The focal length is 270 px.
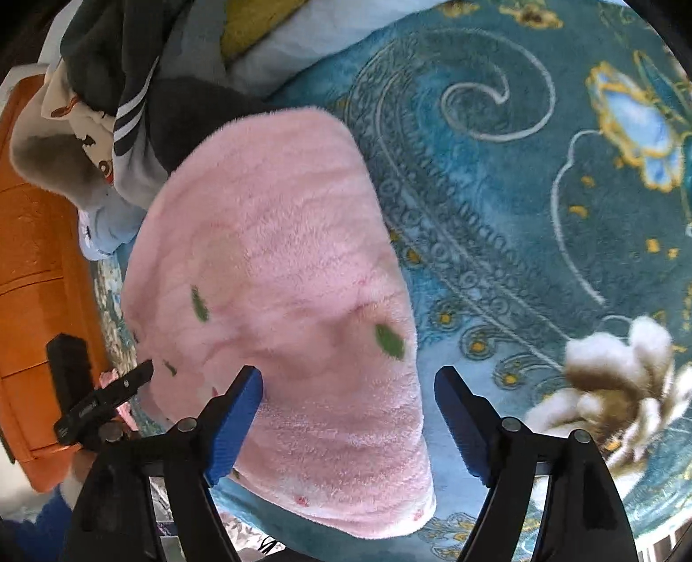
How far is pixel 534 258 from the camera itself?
142 mm

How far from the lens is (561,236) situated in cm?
13.1

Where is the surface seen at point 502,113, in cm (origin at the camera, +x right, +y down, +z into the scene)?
(10.6, -11.7, 13.9)

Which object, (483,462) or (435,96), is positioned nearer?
(483,462)

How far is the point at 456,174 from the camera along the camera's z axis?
162 mm

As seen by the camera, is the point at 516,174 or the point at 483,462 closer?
the point at 483,462

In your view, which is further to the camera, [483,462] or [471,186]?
[471,186]

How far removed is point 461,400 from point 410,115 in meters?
0.185

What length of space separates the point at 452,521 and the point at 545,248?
0.243 m

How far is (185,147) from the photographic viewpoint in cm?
18.7

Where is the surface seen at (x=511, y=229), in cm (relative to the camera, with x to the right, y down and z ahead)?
(10.4, -3.4, 14.8)

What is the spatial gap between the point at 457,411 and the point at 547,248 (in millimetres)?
121

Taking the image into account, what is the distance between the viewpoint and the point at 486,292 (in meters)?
0.160

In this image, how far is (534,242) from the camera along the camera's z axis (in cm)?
14.0

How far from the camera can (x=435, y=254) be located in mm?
176

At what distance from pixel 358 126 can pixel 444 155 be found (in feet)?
0.235

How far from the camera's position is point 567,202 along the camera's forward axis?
0.126 m

